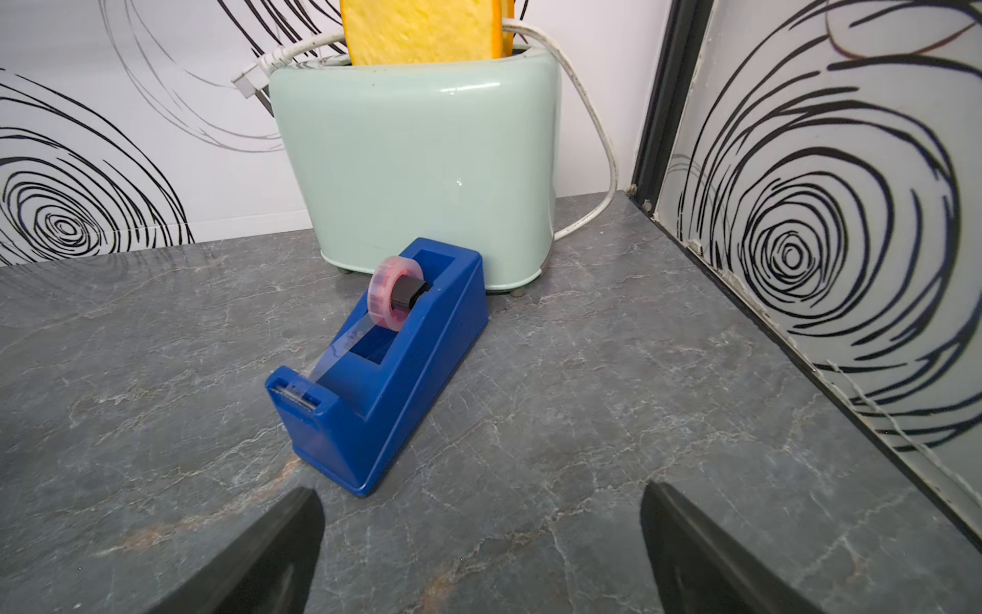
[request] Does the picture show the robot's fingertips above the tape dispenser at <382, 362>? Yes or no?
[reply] No.
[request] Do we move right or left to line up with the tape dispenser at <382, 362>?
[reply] Left.
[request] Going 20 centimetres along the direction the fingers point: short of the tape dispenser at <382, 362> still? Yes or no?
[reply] No.
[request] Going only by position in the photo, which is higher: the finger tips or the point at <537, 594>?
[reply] The finger tips.
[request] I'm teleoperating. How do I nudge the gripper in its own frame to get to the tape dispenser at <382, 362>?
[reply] Left by 5.9 centimetres / down by 2.7 centimetres / forward by 10.1 centimetres.
